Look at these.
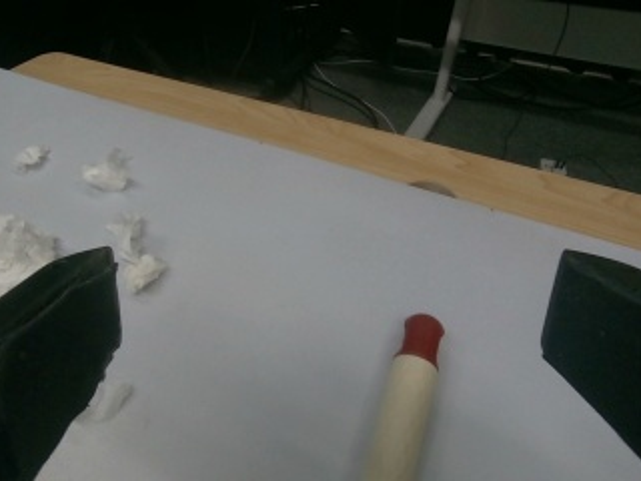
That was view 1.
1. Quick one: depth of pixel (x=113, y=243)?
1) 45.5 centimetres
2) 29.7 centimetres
2)
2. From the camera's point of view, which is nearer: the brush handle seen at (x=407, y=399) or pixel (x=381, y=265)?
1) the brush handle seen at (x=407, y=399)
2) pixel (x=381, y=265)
1)
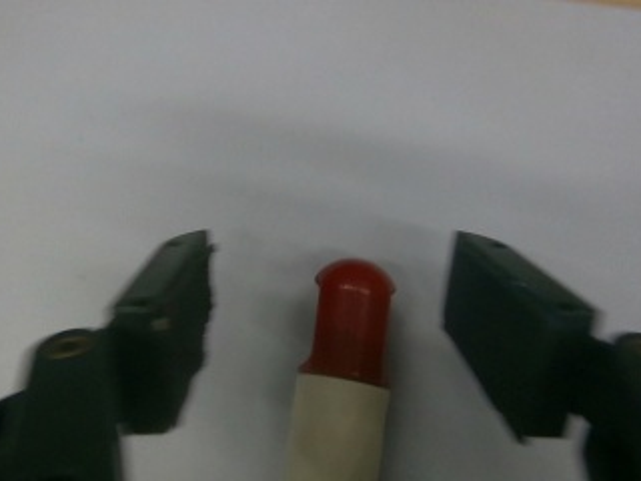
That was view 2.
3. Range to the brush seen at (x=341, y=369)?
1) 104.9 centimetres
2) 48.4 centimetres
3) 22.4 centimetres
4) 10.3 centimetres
4)
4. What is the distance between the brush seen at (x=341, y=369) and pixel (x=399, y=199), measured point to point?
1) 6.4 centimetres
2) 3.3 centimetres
1)
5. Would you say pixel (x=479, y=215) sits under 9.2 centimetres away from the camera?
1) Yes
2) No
2)
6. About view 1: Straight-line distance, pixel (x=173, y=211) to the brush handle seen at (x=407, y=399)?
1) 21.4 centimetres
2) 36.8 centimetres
1)
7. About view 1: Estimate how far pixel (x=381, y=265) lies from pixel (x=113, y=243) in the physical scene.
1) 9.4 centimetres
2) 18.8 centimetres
2)
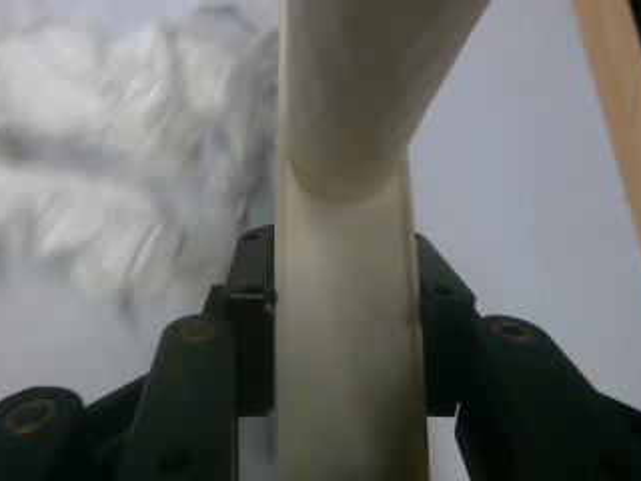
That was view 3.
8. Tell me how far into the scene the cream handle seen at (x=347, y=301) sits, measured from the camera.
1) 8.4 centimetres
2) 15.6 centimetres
1)
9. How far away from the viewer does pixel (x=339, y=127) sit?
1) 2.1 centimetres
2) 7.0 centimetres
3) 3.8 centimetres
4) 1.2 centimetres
2)
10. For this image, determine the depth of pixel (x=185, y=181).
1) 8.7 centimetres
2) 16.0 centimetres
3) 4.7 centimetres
2)
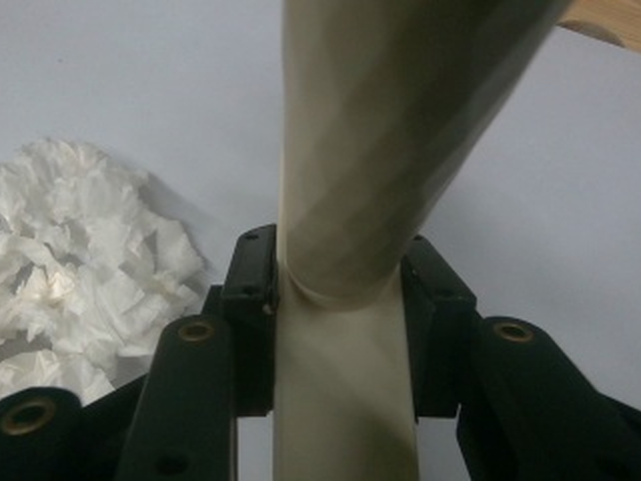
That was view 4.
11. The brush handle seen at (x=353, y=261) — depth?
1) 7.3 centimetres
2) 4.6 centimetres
1)
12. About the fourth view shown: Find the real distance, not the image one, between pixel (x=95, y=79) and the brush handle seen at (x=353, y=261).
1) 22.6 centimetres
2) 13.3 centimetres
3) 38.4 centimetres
1)
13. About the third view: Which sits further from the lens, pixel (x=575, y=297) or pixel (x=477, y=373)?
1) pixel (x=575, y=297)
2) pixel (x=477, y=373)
1)
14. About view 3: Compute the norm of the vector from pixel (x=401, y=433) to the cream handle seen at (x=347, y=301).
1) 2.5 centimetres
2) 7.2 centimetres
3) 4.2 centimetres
1)
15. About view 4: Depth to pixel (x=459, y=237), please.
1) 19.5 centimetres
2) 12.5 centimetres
1)
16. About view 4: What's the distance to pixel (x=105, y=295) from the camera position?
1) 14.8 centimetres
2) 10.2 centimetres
1)
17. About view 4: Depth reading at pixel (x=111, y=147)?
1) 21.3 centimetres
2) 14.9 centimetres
1)
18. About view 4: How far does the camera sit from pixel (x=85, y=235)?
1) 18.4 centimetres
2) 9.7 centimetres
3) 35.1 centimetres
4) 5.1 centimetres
1)
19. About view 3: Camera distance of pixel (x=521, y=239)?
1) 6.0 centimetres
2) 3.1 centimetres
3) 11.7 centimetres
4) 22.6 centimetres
4)
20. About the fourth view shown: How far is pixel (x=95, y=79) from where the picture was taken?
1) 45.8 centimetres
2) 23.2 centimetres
2)
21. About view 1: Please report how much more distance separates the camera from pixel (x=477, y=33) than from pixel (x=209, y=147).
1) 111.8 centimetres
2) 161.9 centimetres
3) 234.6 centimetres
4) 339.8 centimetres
1)
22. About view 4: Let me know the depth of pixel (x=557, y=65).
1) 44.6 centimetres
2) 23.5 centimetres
2)
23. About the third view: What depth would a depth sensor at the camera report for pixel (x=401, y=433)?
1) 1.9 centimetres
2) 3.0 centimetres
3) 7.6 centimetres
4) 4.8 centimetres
3)
